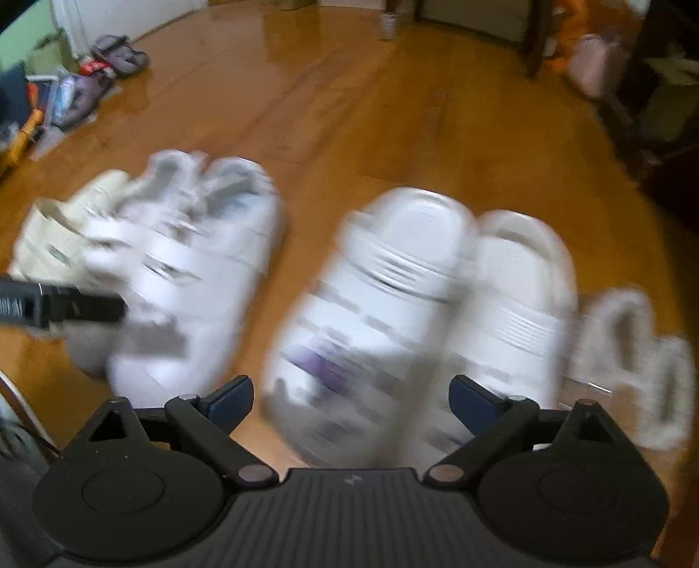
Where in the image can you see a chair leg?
[535,39]

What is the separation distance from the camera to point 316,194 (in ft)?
1.199

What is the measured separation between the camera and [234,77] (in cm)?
56.3

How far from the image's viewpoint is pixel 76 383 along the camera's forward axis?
23.6 cm

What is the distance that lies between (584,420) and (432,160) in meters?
0.414

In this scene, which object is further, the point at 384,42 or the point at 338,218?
the point at 384,42

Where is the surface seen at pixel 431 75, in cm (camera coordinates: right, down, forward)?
(17.5, -49.8, 58.1)

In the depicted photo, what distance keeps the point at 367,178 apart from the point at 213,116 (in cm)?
32.4

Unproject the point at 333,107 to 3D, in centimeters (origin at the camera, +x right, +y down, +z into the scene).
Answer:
(-3.0, -32.3, 47.8)

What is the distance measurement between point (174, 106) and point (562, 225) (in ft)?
2.348

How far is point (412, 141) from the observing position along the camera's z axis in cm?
43.2

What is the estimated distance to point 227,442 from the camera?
66 mm

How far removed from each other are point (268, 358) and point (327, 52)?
761mm

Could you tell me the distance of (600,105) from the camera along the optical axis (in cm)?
58.3

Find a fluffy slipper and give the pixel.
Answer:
(629, 349)

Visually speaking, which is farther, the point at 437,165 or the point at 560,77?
the point at 560,77

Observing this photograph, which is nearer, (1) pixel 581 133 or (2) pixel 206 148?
(2) pixel 206 148

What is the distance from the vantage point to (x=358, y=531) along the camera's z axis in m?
0.041

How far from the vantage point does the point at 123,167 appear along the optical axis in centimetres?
40.7
